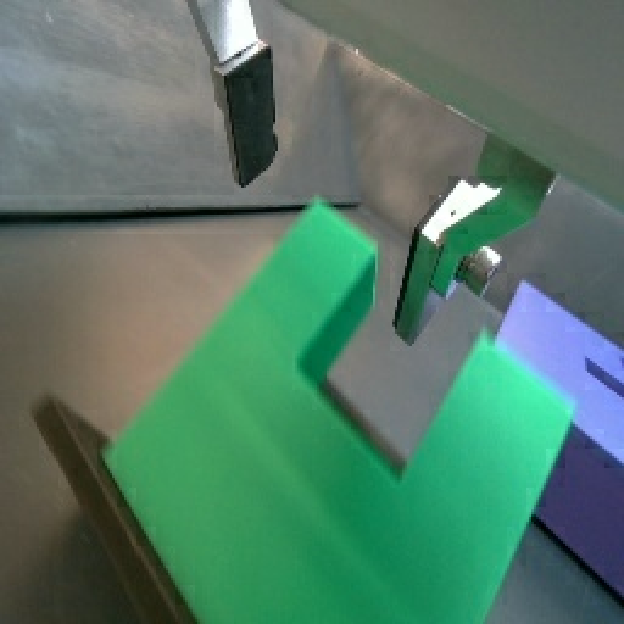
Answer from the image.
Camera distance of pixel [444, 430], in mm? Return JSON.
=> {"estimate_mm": 107}
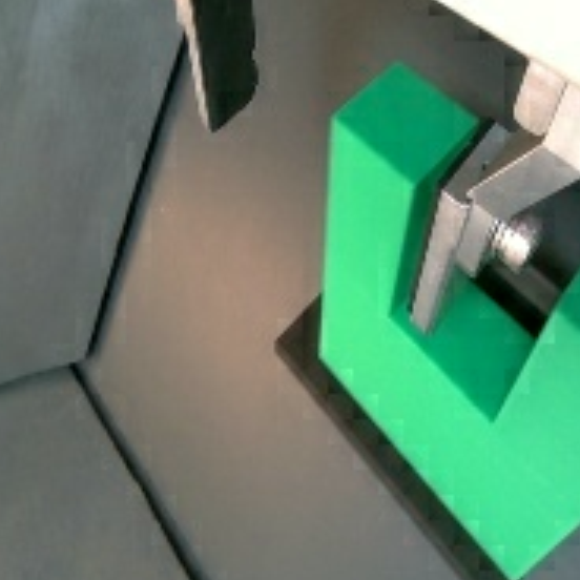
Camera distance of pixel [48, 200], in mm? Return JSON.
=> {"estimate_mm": 321}
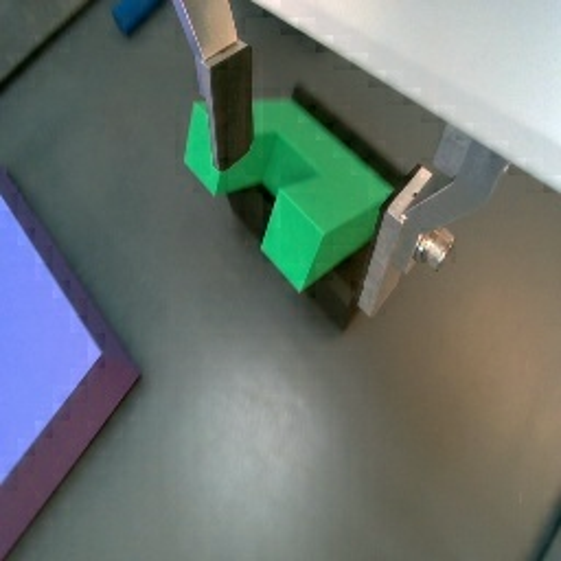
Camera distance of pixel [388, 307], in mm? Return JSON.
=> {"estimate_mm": 248}
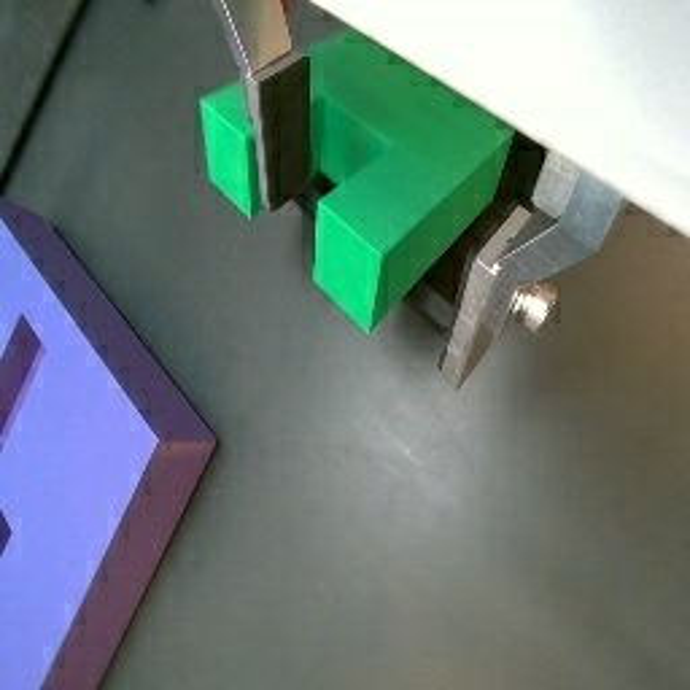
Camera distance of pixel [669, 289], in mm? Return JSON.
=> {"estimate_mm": 190}
